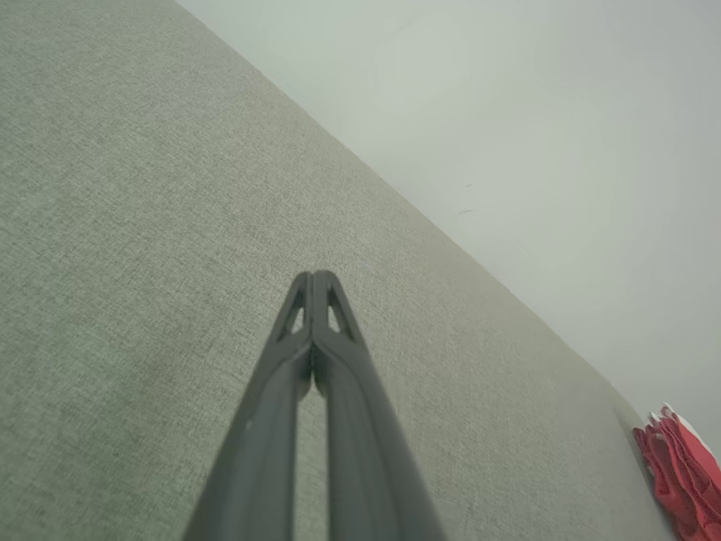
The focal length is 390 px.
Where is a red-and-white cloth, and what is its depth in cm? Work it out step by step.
Location: (692, 488)
Edges: (659, 501), (719, 469)
Apparent span = sqrt((719 - 659)^2 + (501 - 469)^2) = 68 px
True span ≈ 7.4 cm
Depth = focal length * true span / apparent span = 390 * 7.4 / 68 = 42.4 cm
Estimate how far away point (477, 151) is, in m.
0.60
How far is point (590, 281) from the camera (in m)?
0.69
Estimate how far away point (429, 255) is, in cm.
38.2
